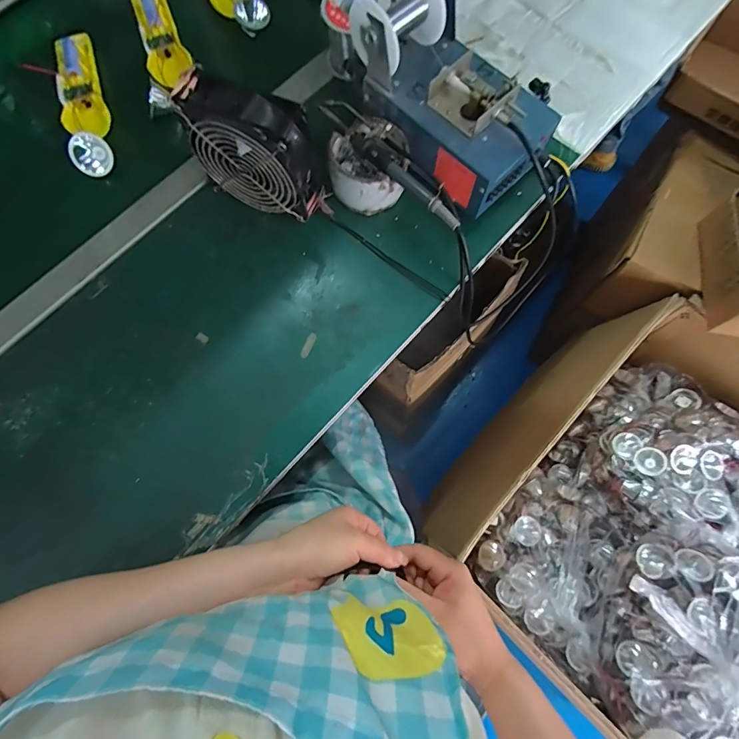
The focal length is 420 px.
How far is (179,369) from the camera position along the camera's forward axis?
1.416 feet

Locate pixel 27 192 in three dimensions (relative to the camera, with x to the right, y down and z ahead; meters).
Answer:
(-0.506, -0.262, 0.627)

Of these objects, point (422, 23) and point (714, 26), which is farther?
point (714, 26)

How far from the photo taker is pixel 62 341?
17.54 inches

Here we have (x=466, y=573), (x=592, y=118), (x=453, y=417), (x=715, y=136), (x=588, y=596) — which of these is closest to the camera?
(x=466, y=573)

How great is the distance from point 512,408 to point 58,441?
714mm

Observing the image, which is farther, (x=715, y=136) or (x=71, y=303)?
(x=715, y=136)

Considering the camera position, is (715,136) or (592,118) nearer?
(592,118)

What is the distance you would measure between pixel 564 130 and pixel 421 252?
243mm

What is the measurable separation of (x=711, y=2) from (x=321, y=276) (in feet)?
2.100

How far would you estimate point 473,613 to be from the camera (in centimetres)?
32.6

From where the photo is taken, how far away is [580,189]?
131.7 centimetres

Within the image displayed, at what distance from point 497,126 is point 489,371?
82.6cm

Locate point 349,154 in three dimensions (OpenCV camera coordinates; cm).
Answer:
(-2.3, -24.8, 48.8)

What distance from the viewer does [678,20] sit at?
0.552 m

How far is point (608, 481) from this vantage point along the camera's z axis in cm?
70.3

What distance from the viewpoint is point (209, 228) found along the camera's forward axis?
477 mm

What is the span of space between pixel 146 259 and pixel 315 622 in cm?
40.8

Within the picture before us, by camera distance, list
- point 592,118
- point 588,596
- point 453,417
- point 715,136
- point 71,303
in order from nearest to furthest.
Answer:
1. point 71,303
2. point 592,118
3. point 588,596
4. point 715,136
5. point 453,417

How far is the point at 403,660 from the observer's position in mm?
236

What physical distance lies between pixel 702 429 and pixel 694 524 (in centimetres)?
15.4

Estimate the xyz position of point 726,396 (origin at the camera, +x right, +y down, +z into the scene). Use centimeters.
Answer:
(64.4, 4.9, 76.5)

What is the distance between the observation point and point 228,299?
45.5cm
